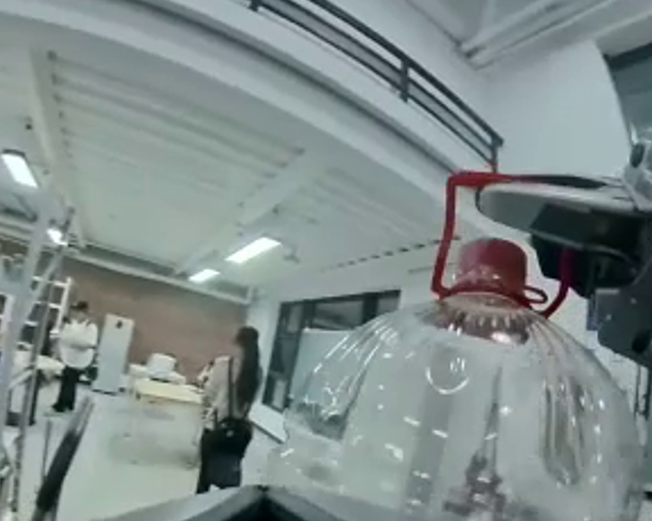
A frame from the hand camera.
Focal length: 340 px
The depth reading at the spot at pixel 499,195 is 0.23 meters.
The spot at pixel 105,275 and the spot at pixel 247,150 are 4.07 meters apart.
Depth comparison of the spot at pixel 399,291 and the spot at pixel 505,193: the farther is the spot at pixel 399,291.
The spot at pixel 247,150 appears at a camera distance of 2.64 meters.
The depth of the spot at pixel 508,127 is 3.50 meters.
